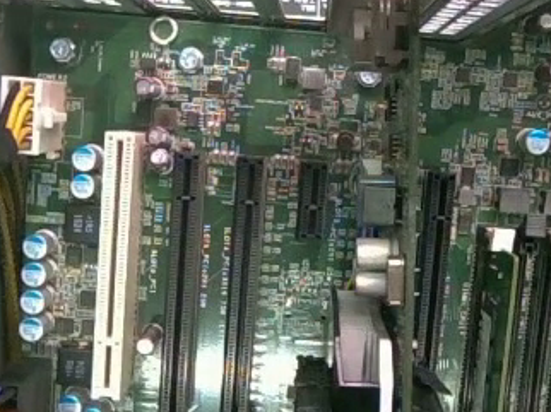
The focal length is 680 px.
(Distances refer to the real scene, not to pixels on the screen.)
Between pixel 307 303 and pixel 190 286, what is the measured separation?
39 millimetres

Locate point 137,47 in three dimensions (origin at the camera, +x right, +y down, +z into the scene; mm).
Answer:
(-45, -52, 222)

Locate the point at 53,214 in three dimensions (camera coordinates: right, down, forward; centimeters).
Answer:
(-7.3, 0.3, 23.0)

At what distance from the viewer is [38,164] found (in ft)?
0.75

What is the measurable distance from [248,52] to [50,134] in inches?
2.66

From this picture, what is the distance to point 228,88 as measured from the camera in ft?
0.73

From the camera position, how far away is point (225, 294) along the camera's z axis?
23.0cm

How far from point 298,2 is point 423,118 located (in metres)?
0.06

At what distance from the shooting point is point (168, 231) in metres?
0.23

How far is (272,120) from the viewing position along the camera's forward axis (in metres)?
0.22

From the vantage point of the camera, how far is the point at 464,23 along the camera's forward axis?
18.2cm

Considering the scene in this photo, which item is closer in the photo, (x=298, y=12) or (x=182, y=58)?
(x=298, y=12)

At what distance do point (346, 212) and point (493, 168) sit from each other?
5.1cm

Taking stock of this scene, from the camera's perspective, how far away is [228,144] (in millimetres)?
225

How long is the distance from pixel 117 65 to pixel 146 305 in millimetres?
80

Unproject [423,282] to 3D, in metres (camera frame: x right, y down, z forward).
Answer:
(0.050, 0.026, 0.223)

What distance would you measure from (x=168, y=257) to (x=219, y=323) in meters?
0.03

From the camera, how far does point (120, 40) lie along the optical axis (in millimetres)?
222

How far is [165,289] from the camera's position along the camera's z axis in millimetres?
230

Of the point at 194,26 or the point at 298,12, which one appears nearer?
the point at 298,12
